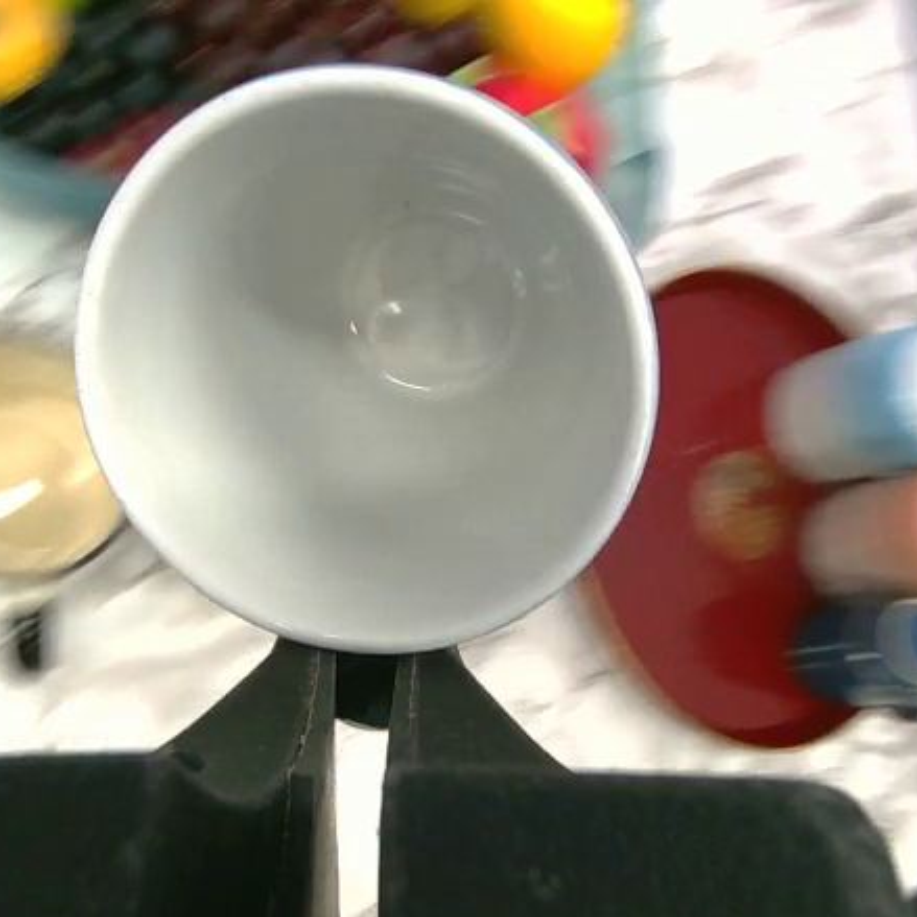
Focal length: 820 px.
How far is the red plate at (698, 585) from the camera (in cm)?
50.7
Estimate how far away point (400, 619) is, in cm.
10.6
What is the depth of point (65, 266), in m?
0.374
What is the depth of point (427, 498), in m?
0.128
